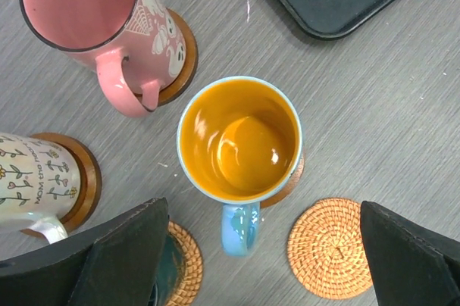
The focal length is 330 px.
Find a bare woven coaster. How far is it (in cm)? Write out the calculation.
Pixel: (330, 248)
Endpoints: (319, 200), (334, 299)
Size in the image = √((334 - 319)² + (299 - 200)²) = 100 px
Physical size ≈ 9.9 cm
Depth = focal length · physical size / size in the image = 330 · 9.9 / 100 = 32.7 cm
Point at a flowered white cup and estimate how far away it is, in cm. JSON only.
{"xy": [16, 180], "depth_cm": 25.0}
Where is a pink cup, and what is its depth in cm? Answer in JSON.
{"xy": [92, 14], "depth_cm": 28.7}
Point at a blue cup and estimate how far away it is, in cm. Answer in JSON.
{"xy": [239, 138], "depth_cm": 32.9}
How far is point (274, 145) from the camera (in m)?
0.33
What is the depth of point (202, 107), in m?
0.24
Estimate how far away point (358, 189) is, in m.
0.33
